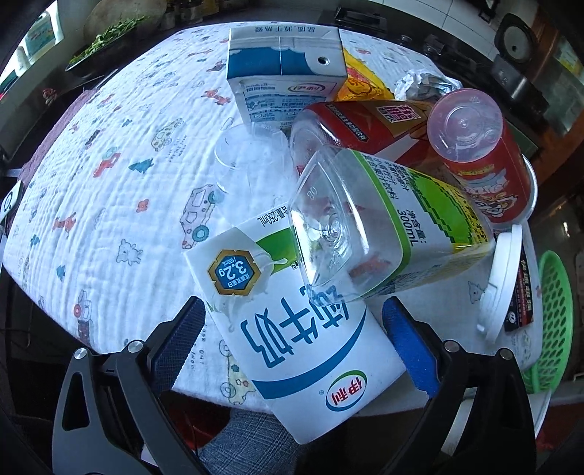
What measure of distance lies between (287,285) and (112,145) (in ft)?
0.84

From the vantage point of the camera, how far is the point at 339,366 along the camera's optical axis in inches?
3.26

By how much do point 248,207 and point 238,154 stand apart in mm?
55

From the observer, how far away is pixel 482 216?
0.375 ft

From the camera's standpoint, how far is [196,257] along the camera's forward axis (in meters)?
0.10

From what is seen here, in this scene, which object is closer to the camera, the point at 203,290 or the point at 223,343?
the point at 203,290

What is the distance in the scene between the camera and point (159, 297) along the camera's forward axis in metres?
0.13

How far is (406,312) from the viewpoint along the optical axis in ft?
0.30

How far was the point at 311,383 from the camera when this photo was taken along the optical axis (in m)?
0.08

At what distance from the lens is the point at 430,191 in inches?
3.49

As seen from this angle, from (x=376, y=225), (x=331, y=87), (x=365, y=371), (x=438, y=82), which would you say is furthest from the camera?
(x=438, y=82)

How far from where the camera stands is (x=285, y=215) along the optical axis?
0.361ft

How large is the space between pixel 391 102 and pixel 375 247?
12.8cm

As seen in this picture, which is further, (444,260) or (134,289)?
(134,289)

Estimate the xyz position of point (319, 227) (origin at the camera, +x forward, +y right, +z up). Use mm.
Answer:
(81, 9, 3)

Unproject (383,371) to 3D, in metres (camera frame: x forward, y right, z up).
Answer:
(0.082, 0.040, -0.061)

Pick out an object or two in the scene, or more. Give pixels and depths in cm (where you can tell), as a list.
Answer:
- red packet (358, 124): 11.1 cm
- white lid (500, 277)
- clear plastic cup (248, 164)
- basket (554, 318)
- printed cloth (109, 182): 16.2 cm
- pink lid (480, 153)

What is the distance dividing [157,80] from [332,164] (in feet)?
1.20
